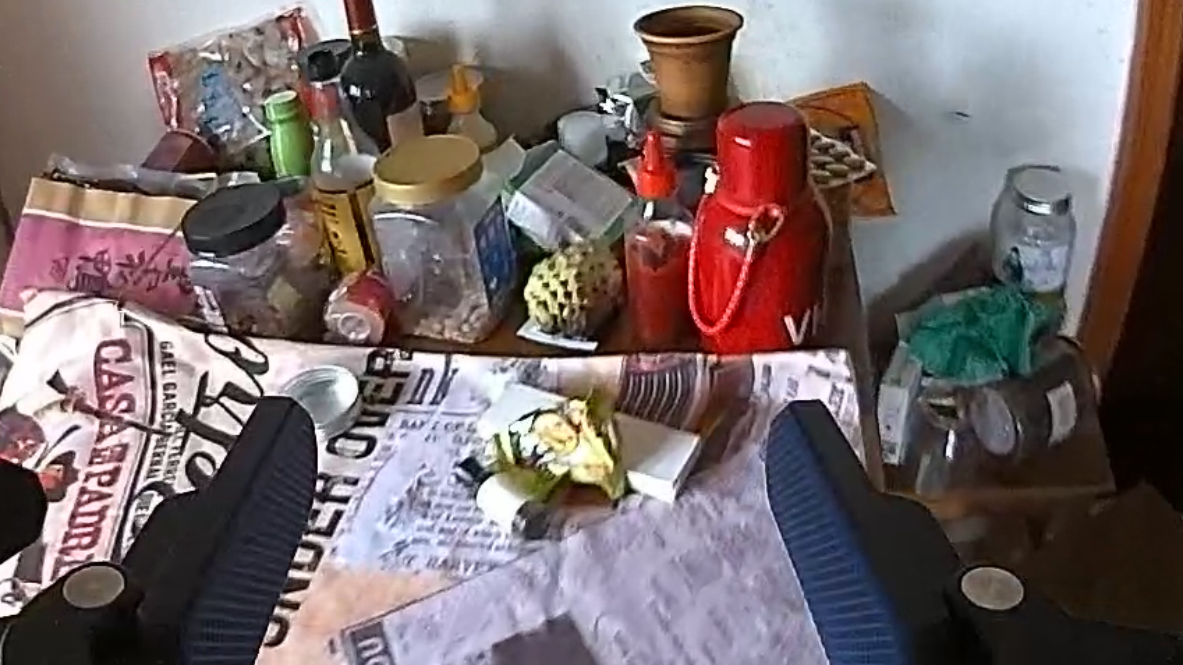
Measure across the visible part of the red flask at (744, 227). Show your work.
Real size ≈ 9.4 cm
Endpoints: (696, 222), (828, 236)
Size in the image = √((828 - 696)² + (236 - 222)²) = 133 px
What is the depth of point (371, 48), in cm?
74.7
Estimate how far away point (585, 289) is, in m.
0.672
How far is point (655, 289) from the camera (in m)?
0.652
